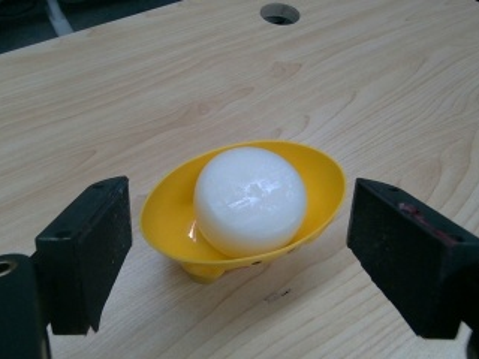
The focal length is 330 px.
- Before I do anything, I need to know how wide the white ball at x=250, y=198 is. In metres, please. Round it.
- 0.06 metres
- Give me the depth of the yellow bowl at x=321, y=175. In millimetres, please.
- Depth: 211 millimetres.
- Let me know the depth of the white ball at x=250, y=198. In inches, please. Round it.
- Somewhere near 7 inches.
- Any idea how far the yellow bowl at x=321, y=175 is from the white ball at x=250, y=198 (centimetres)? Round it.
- About 6 centimetres, straight-line.
